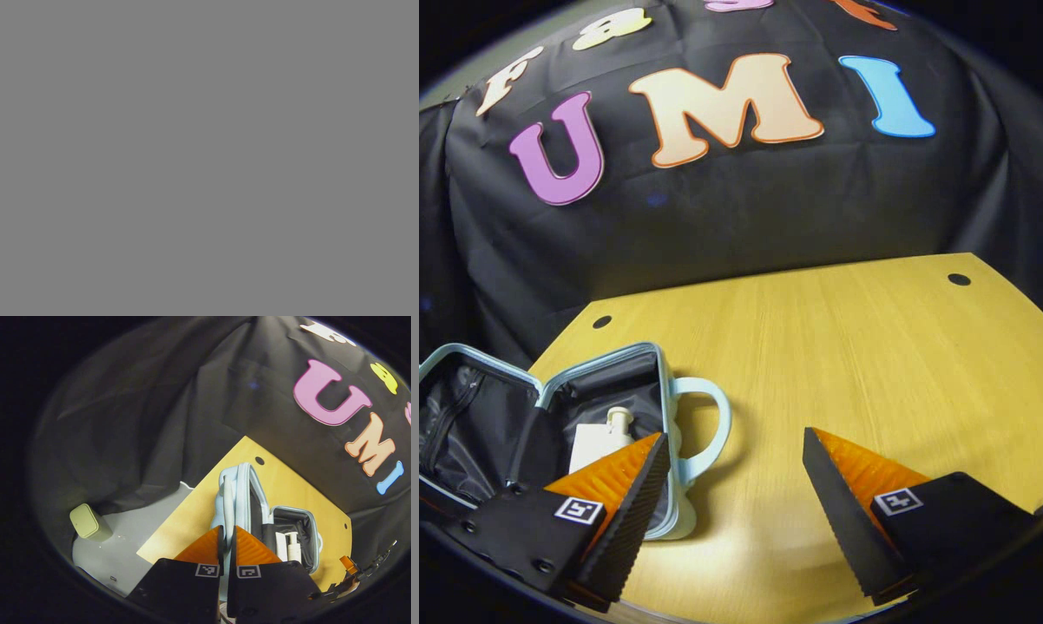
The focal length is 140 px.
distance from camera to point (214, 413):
67.2 cm.
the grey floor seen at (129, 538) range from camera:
70.7 cm.
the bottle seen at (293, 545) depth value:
31.5 cm.
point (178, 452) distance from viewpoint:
82.6 cm.
